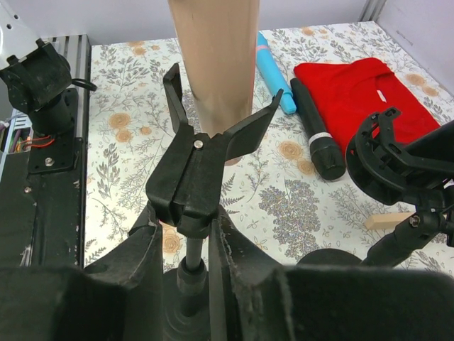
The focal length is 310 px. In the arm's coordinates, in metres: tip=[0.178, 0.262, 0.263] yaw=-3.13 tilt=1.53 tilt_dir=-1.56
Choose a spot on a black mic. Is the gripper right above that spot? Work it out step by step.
Black mic: at (325, 153)
Where the gripper would land: (188, 211)
Offset right in the picture ~ 0.202 m
Offset up in the picture ~ 0.229 m
Picture right, in the arm's axes = (cos(yaw), sin(yaw)) = (cos(-3.13), sin(-3.13)) = (-1.000, -0.012)
Picture up, in the arm's axes = (-sin(yaw), cos(yaw)) = (0.012, -1.000)
Move = offset right * picture right + offset up * picture up = 0.202 * (-1.000, -0.012) + 0.229 * (0.012, -1.000) = (-0.199, -0.231) m
Target = tip + move = (0.178, 0.262) + (-0.199, -0.231) = (-0.021, 0.031) m
Distance to move = sqrt((-0.199)**2 + (-0.231)**2) = 0.305 m
Lined up (within 0.02 m)? 0.305 >= 0.02, so no
